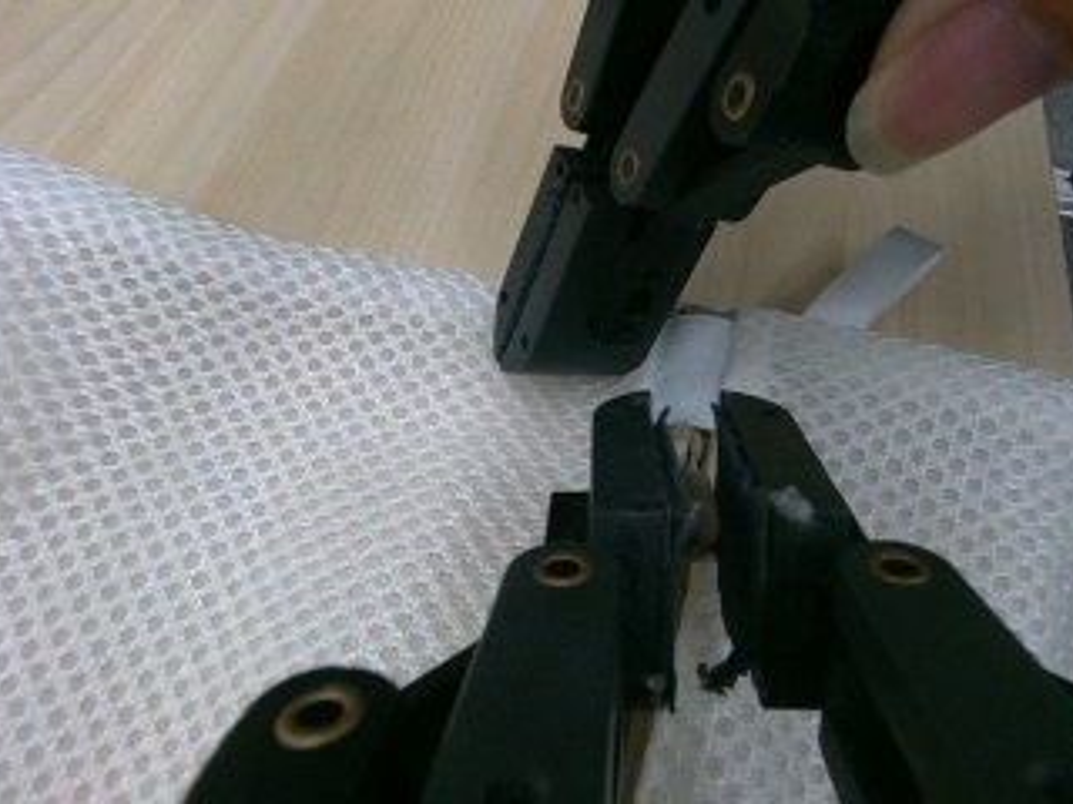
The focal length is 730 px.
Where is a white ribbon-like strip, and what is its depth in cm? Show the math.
Position in the image: (876, 279)
Edges: (852, 260), (895, 303)
Apparent span = √((895 − 852)² + (303 − 260)²) = 61 px
Physical span ≈ 1.2 cm
Depth = focal length × physical span ÷ apparent span = 730 × 1.2 ÷ 61 = 14.4 cm
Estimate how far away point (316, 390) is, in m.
0.133
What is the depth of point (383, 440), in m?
0.130
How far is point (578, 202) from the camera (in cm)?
10.9
